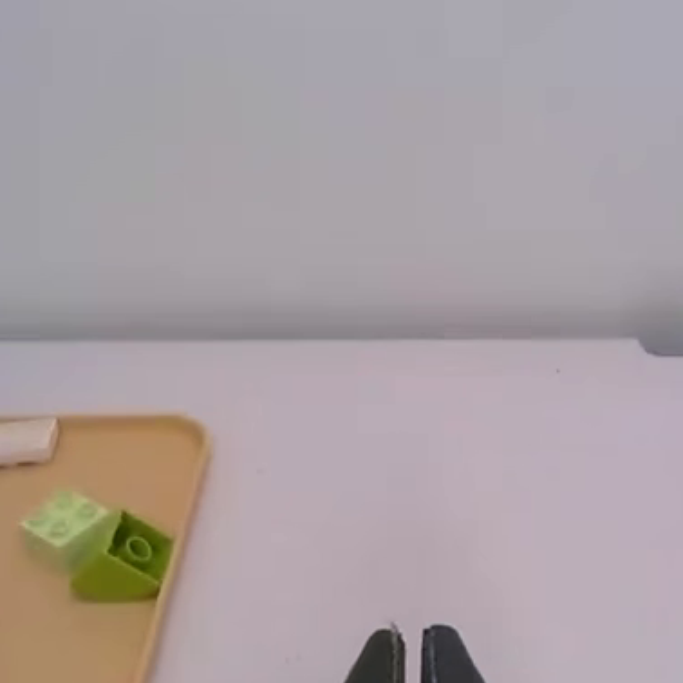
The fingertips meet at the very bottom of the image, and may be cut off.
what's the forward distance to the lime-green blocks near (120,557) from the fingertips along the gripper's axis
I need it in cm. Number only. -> 19.6
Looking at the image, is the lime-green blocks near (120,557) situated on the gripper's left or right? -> left
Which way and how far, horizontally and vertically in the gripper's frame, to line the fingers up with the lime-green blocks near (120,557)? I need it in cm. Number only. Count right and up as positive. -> [-13.3, -13.4]
